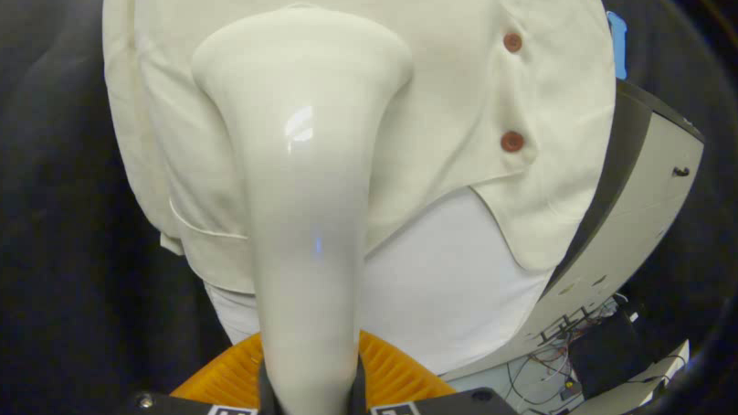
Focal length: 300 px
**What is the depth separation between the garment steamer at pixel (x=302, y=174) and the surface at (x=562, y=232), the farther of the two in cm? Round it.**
14cm

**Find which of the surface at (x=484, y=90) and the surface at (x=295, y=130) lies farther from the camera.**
the surface at (x=484, y=90)

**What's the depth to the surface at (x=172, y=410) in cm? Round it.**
5cm

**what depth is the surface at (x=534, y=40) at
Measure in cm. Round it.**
14cm

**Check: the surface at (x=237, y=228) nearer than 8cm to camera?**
no

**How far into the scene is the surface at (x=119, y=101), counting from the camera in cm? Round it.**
14cm

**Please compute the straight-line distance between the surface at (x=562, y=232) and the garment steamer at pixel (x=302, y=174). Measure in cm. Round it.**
24cm

